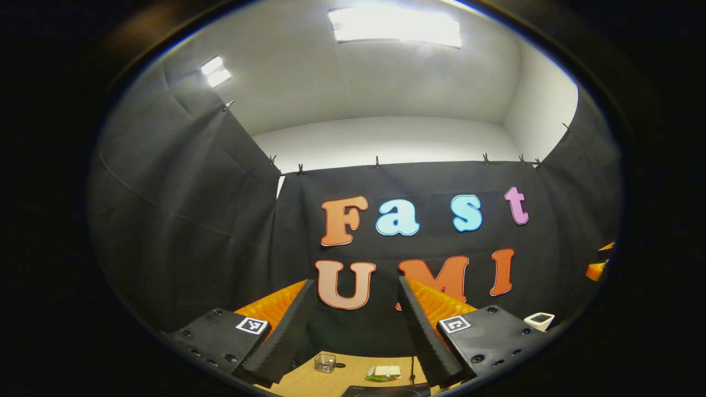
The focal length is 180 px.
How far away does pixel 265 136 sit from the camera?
246.4 centimetres

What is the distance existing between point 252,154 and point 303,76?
1.60 m

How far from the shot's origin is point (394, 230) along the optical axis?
74.7 centimetres

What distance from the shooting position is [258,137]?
2.50 m

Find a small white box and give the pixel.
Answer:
(539, 320)

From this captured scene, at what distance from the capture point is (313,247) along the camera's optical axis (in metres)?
0.80

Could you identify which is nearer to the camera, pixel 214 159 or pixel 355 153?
pixel 214 159

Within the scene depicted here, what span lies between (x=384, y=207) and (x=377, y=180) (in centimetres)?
18.9

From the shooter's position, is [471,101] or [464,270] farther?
[471,101]

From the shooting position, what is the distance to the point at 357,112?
212.6cm

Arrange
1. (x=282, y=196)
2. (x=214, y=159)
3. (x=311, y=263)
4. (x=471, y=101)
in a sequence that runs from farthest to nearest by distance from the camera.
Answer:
(x=471, y=101) > (x=282, y=196) > (x=311, y=263) > (x=214, y=159)

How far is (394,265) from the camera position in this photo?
2.216 ft

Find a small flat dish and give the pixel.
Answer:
(385, 373)

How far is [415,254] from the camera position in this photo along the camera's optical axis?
672 millimetres

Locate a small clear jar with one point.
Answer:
[324, 363]

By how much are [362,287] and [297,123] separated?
2.59 meters

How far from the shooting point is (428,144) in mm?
1716

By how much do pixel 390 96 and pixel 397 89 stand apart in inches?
6.13

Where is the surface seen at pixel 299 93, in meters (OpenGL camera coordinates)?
(-0.702, 1.591, -1.822)

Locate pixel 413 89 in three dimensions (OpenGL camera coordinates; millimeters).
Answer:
(749, 1551, -1647)
